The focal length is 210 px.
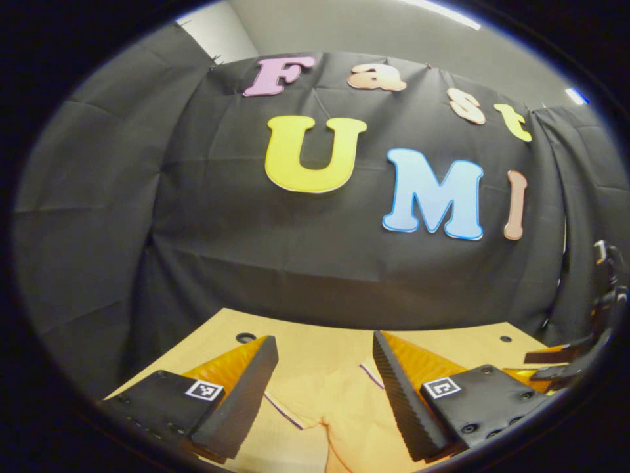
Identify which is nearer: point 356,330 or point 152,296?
point 356,330

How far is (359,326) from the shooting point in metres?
0.62

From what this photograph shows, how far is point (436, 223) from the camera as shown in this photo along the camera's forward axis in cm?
59.7

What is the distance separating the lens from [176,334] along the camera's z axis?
70.7 cm

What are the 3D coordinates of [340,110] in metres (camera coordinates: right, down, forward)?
(0.091, -0.545, 0.658)

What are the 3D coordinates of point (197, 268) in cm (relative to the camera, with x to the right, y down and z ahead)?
(-43.2, 13.0, 67.9)

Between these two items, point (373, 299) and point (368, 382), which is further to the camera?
point (373, 299)

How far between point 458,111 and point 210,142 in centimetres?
105.0

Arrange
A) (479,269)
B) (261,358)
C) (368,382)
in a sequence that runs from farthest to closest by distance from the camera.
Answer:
(479,269)
(368,382)
(261,358)

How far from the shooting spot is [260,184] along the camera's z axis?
66.3 centimetres

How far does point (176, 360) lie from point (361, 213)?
26.41 inches

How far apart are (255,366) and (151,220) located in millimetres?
916

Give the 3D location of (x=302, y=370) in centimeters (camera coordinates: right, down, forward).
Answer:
(-3.1, 33.0, 37.1)

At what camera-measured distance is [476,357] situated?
365 mm

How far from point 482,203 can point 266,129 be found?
0.85 metres

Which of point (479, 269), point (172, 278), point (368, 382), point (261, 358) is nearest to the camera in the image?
point (261, 358)

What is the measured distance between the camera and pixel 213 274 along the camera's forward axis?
26.46 inches

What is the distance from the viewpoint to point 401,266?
60.8cm

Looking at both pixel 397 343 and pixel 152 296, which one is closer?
pixel 397 343

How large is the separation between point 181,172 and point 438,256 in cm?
102.9

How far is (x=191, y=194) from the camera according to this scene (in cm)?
69.1

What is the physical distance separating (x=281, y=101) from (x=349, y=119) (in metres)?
0.30

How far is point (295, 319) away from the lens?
2.101 feet
